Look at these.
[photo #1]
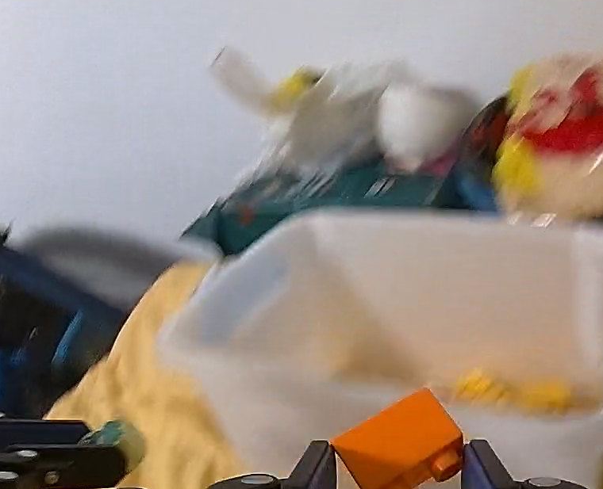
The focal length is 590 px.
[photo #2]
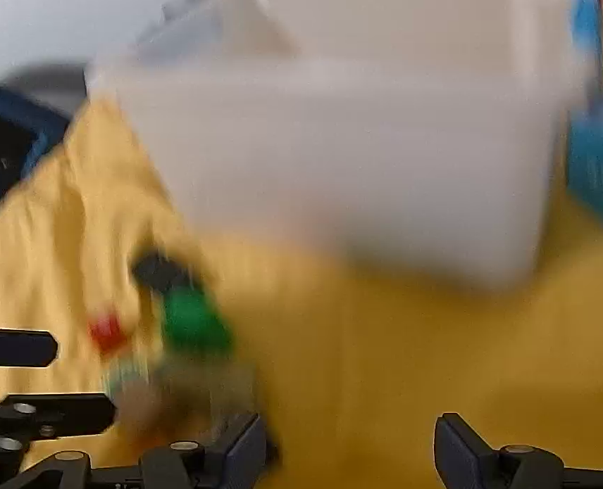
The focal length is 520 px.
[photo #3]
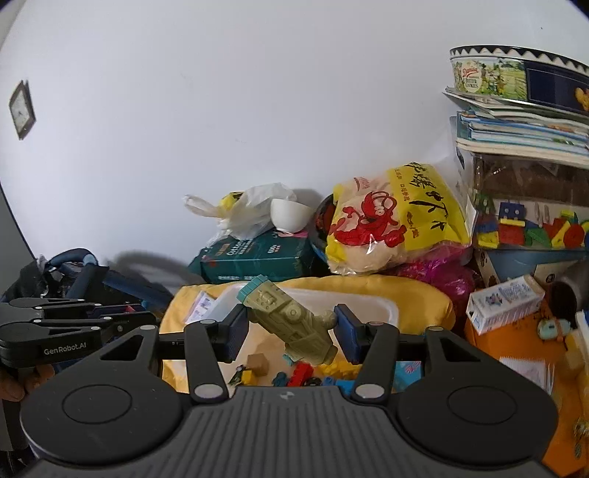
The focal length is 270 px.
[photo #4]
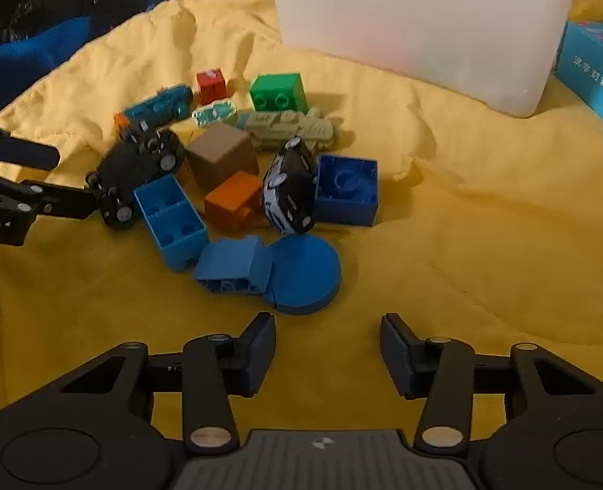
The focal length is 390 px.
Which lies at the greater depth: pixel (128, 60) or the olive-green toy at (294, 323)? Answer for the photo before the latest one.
pixel (128, 60)
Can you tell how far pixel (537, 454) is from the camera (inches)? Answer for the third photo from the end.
3.4 inches
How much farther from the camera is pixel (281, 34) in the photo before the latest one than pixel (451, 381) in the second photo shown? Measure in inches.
8.9 inches
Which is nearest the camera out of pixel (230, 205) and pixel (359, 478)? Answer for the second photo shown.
pixel (359, 478)
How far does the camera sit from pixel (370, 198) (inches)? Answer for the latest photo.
7.6 inches
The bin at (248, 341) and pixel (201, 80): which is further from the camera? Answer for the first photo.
pixel (201, 80)
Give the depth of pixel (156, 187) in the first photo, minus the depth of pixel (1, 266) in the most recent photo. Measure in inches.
30.9 inches
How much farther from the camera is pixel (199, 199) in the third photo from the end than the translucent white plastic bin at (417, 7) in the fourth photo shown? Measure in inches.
4.4 inches
